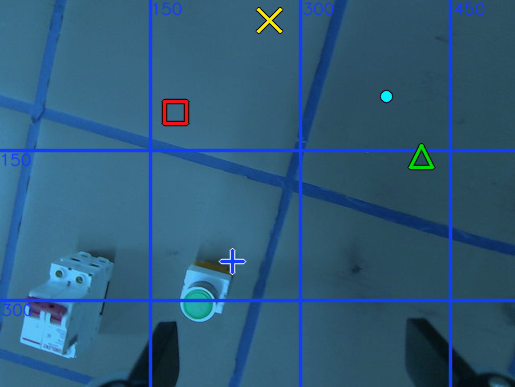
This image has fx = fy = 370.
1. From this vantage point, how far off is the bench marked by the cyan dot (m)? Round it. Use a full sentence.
From the viewpoint of this photo, the bench marked by the cyan dot is 0.32 meters away.
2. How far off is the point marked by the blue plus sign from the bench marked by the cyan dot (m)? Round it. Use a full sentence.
Taking depth into account, the bench marked by the cyan dot and the point marked by the blue plus sign are 0.20 meters apart.
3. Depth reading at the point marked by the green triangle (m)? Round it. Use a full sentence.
The distance between the lens and the point marked by the green triangle is 0.32 meters.
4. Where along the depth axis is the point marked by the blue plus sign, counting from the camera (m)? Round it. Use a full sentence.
The z-distance from the camera to the point marked by the blue plus sign is 0.34 meters.
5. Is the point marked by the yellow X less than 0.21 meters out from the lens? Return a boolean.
False
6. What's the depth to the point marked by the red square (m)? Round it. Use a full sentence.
In this image, the depth of the point marked by the red square is roughly 0.33 meters.
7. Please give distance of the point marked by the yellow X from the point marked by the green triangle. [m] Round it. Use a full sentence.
Measured point to point, the point marked by the yellow X and the point marked by the green triangle are 0.18 meters apart.
